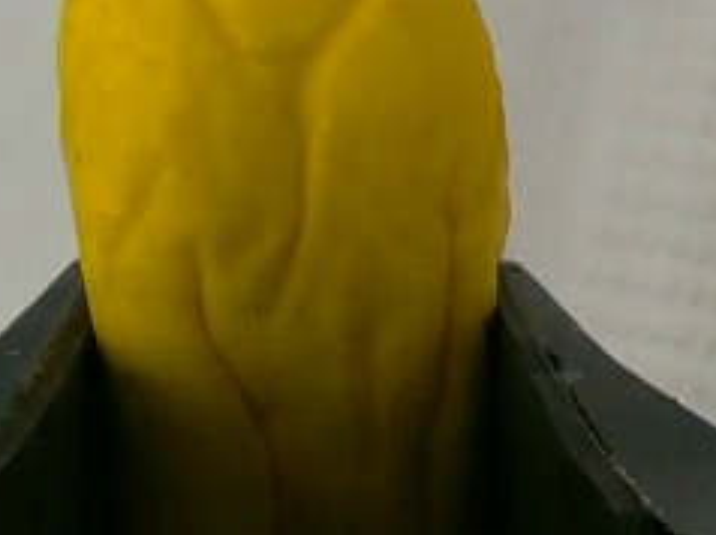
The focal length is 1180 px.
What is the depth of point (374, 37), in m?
0.108
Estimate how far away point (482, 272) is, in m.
0.119
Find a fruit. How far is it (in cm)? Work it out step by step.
Pixel: (287, 151)
Opposite edges: (90, 313), (497, 268)
Apparent span = √((497 - 90)² + (313 - 268)²) = 409 px
Physical span ≈ 4.0 cm
Distance from the camera = focal length · physical span / apparent span = 1180 · 4.0 / 409 = 11.5 cm
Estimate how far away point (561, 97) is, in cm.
42.9
